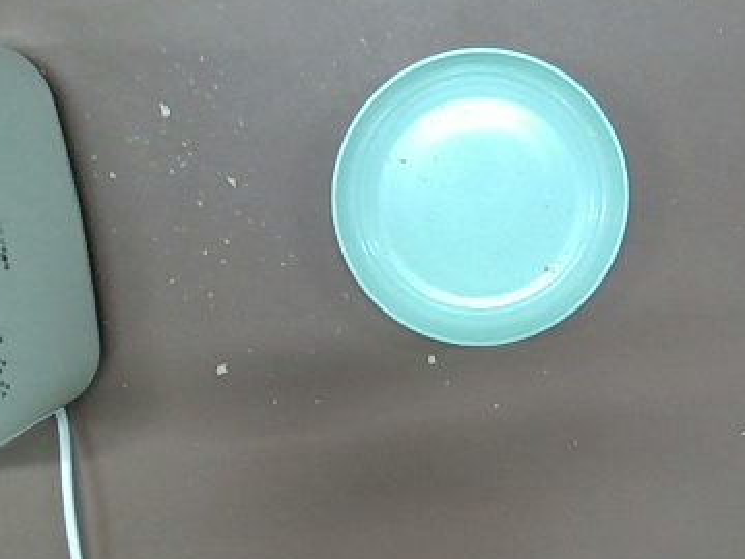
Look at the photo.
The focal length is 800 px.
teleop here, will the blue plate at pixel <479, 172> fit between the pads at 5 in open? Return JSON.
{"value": false}
